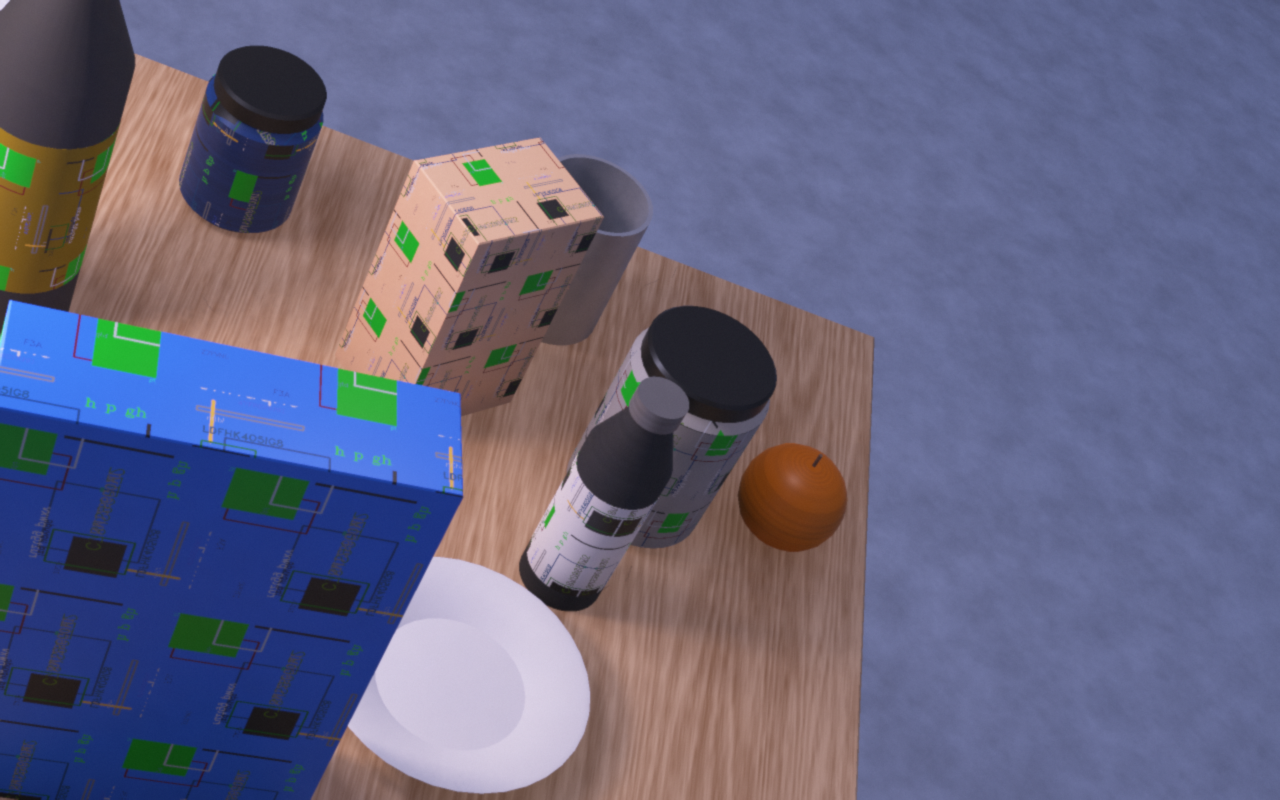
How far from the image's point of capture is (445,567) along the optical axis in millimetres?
1160

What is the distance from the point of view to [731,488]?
1.315 m

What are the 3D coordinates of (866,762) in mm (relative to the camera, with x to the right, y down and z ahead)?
(226, 361, 2041)

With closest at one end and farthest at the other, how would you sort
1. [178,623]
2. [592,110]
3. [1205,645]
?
[178,623] → [1205,645] → [592,110]

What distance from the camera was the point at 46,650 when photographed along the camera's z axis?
89.8cm

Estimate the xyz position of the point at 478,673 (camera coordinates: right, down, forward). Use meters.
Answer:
(-0.089, 0.151, 1.133)

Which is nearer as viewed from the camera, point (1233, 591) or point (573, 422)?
point (573, 422)

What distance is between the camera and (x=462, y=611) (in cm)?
115.5

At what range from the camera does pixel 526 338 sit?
123.7 cm

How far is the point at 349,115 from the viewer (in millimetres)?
2406

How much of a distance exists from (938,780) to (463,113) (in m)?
0.991

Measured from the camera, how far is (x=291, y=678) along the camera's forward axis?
3.044 feet

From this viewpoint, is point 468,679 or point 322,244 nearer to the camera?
point 468,679

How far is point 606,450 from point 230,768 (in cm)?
26.9

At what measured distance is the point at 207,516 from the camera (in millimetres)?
840

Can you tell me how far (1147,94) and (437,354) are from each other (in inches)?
87.52

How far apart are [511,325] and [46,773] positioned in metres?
0.388
